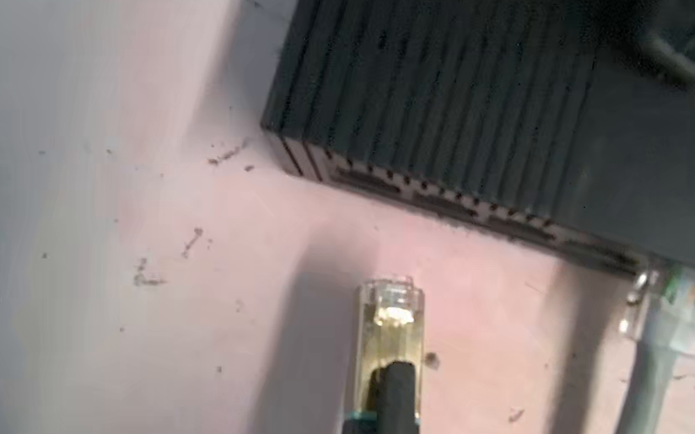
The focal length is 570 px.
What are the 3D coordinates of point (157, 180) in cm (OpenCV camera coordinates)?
(-4.1, -0.6, 12.7)

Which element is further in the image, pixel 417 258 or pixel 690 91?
pixel 417 258

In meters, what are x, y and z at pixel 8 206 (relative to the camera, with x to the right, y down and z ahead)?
(-0.074, -0.001, 0.129)

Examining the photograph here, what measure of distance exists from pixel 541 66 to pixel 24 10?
113 mm

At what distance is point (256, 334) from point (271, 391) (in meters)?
0.012

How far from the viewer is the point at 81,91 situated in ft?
0.431

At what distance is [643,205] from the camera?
0.095m

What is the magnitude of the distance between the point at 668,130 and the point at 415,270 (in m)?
0.052

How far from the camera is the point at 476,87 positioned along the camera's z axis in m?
0.101

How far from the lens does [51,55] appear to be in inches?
5.25

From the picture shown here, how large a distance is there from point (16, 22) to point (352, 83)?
84 millimetres

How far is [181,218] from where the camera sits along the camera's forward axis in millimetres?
125

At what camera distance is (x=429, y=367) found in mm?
115

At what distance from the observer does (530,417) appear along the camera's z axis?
112 millimetres

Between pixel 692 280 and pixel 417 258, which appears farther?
pixel 417 258

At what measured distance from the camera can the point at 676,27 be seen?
0.306ft

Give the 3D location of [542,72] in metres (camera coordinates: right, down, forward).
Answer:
(0.034, -0.023, 0.101)

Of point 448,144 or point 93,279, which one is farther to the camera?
point 93,279

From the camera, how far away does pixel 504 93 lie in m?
0.101

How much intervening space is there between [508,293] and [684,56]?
50mm

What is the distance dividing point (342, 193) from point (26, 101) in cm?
7.3
